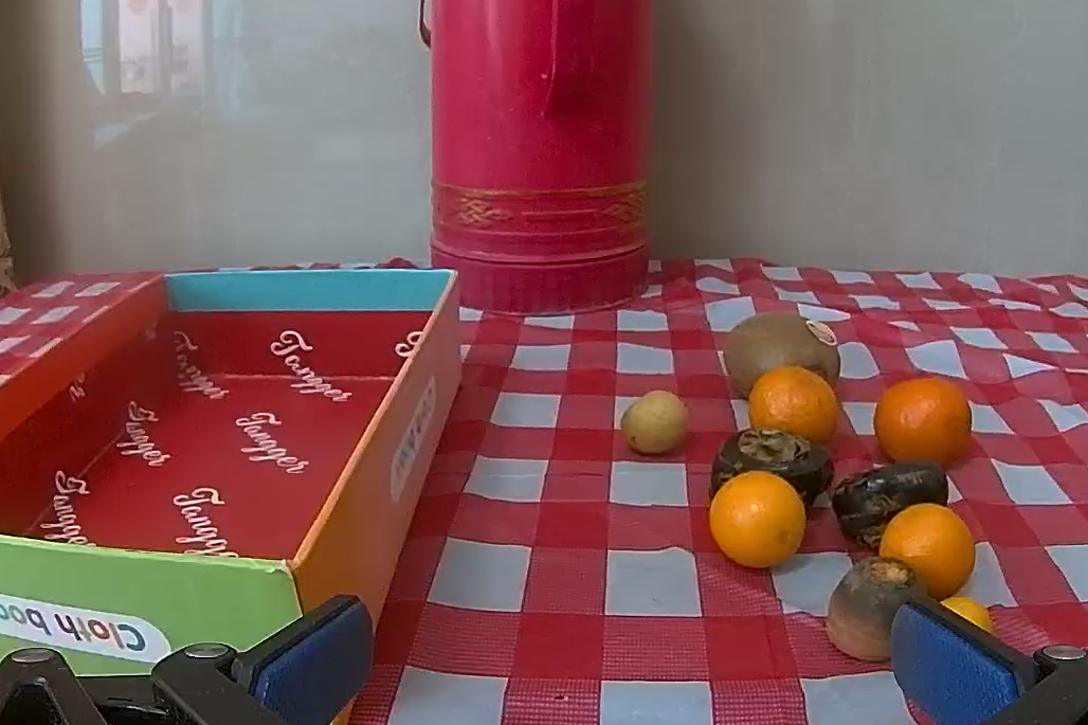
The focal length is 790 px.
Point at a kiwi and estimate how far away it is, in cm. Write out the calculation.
Location: (773, 338)
Opposite edges: (724, 358), (834, 345)
Size in the image = √((834 − 724)² + (358 − 345)²) = 111 px
Actual size ≈ 5.2 cm
Distance from the camera = focal length × actual size / size in the image = 790 × 5.2 / 111 = 37.0 cm
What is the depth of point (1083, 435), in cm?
34.5
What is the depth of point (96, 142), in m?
0.557
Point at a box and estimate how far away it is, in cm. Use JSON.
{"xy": [214, 463], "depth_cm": 29.7}
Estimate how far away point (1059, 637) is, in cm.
22.2
